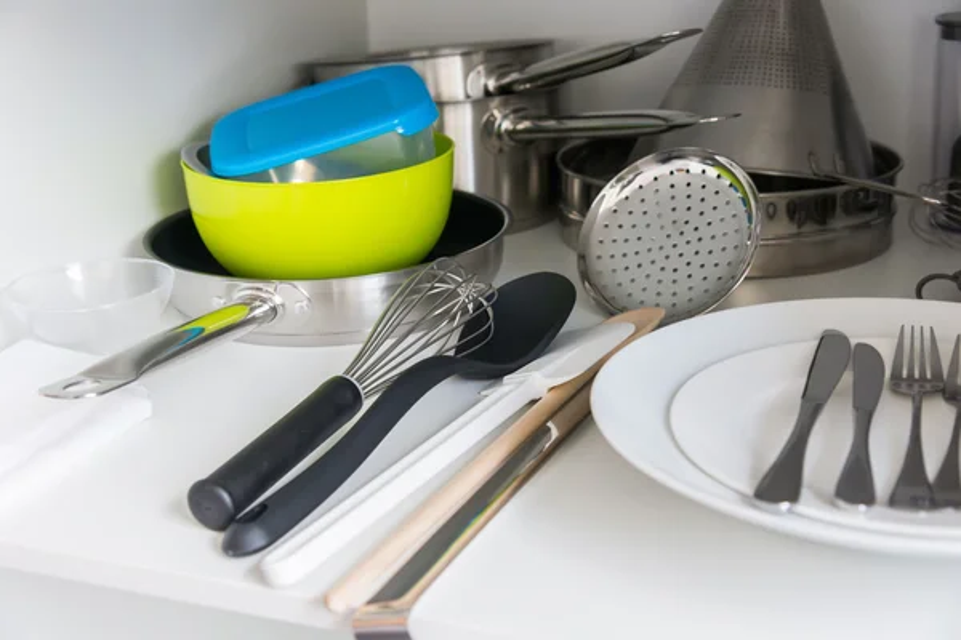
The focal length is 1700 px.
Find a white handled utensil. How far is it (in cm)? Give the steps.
Location: (436, 456)
Opposite edges: (266, 578), (628, 322)
Size in the image = √((628 - 266)² + (578 - 322)²) = 443 px
Real size ≈ 24.8 cm
Depth = focal length · real size / size in the image = 1700 · 24.8 / 443 = 95.2 cm
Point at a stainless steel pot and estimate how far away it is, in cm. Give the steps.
Location: (277, 296)
Opposite edges: (44, 389), (502, 239)
Size in the image = √((502 - 44)² + (389 - 239)²) = 482 px
Real size ≈ 32.6 cm
Depth = focal length · real size / size in the image = 1700 · 32.6 / 482 = 115.0 cm
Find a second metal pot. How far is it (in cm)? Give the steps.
Location: (514, 112)
Opposite edges: (313, 80), (703, 119)
Size in the image = √((703 - 313)² + (119 - 80)²) = 392 px
Real size ≈ 31.9 cm
Depth = focal length · real size / size in the image = 1700 · 31.9 / 392 = 138.3 cm
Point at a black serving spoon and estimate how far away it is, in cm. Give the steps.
Location: (495, 359)
Opposite edges: (223, 551), (569, 282)
Size in the image = √((569 - 223)² + (551 - 282)²) = 438 px
Real size ≈ 26.0 cm
Depth = focal length · real size / size in the image = 1700 · 26.0 / 438 = 100.9 cm
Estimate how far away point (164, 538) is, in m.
0.917
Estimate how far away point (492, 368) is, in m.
1.058
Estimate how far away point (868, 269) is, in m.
1.297
